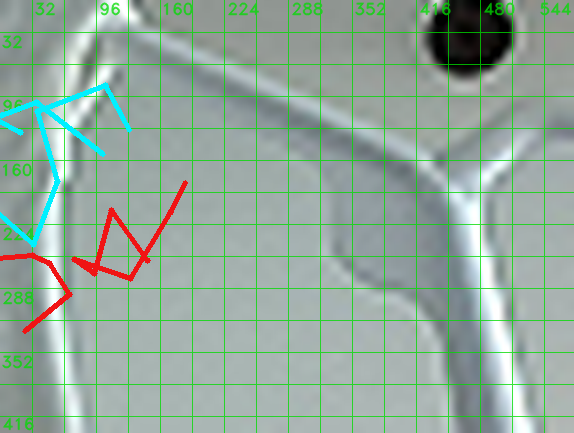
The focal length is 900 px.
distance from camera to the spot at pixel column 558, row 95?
~358 mm
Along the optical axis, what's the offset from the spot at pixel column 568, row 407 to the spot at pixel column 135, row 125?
~90 mm
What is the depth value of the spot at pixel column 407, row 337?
~342 mm
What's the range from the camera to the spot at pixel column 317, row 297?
~357 mm
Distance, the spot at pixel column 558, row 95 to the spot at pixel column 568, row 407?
~124 mm
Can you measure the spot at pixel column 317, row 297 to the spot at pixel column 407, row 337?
~40 mm
